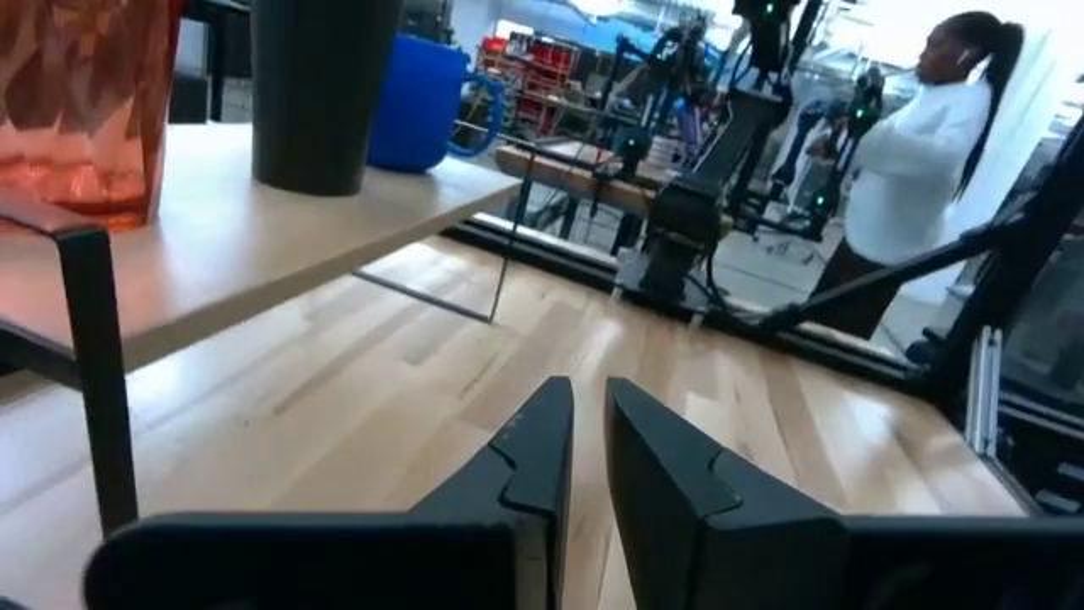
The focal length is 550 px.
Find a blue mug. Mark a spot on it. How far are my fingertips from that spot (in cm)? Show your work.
Where the fingertips would meet: pixel (596, 405), depth ≈ 11.0 cm
Blue mug: pixel (427, 70), depth ≈ 37.6 cm
Forward = object depth − fingertip depth = 37.6 − 11.0 = 26.6 cm
Right of the fingertips ≈ -9.1 cm
Down from the fingertips ≈ -18.4 cm
Total distance = √(forward² + right² + down²) = √(26.6² + (-9.1)² + (-18.4)²) = 33.6 cm
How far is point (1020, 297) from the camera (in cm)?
61.7
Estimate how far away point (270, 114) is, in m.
0.29
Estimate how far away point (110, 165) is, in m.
0.19
